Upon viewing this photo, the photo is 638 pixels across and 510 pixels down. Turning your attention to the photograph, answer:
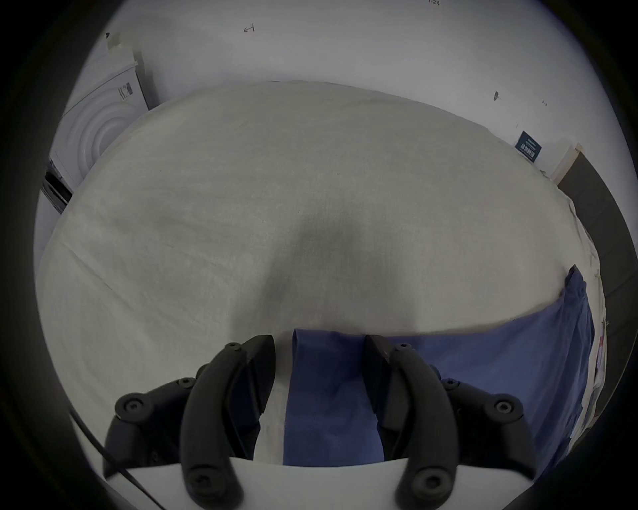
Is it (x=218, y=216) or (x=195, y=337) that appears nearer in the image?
(x=195, y=337)

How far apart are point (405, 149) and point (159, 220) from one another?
0.312 m

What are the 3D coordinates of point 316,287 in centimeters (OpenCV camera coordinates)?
(-0.2, 2.1, 12.2)

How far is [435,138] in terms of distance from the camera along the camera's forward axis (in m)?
0.258

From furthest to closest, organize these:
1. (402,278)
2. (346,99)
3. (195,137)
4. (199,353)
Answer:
(346,99)
(195,137)
(402,278)
(199,353)

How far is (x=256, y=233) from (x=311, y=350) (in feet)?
0.308

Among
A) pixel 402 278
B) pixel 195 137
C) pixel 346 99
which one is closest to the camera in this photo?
pixel 402 278

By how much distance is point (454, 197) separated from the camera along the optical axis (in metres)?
0.175

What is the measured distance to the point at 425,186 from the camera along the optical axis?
0.584ft

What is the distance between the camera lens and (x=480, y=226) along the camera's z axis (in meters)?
0.158

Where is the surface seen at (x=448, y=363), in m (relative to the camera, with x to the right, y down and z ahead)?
(0.099, 0.083, 0.107)

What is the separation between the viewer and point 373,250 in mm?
136

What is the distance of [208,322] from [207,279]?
0.103ft

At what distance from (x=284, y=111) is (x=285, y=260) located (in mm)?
301

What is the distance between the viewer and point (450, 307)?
116 millimetres

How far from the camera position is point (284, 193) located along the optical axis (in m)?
0.161

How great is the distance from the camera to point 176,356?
0.093 m

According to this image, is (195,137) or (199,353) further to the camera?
(195,137)

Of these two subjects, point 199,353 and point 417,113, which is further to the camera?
point 417,113

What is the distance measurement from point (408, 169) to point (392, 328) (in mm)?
178

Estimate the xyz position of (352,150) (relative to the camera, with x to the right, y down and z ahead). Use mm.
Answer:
(39, -126, 202)

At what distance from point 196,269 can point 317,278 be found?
0.092m

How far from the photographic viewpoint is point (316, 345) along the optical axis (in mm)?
109
